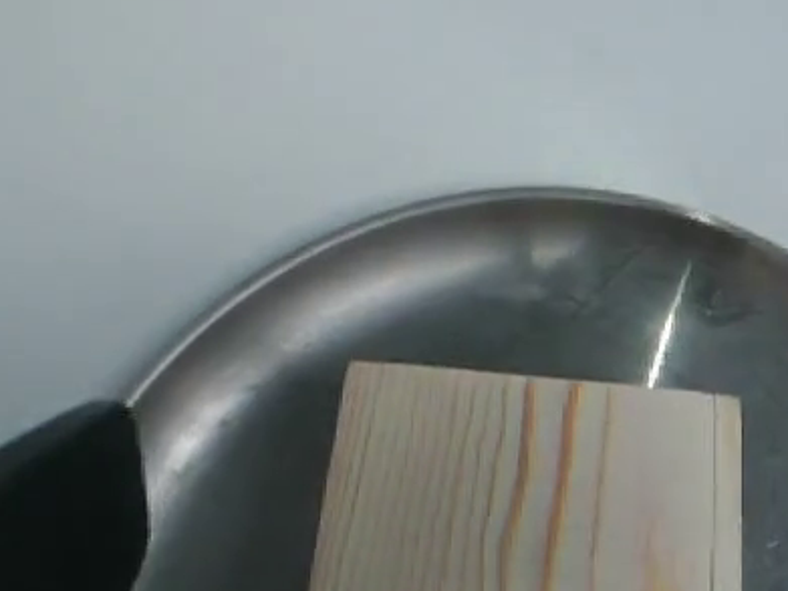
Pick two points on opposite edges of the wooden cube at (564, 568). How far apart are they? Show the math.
Real span ~ 7.6 cm
Endpoints: (315, 568), (740, 568)
Span in pixels = 740 - 315 = 425 px
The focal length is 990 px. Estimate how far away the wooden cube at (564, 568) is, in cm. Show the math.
Depth = focal length * real span / span in pixels = 990 * 7.6 / 425 = 17.7 cm
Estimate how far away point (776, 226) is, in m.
0.303
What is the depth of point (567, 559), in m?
0.178
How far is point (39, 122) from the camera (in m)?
0.296
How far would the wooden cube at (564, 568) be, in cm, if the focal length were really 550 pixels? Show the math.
Depth = focal length * real span / span in pixels = 550 * 7.6 / 425 = 9.8 cm
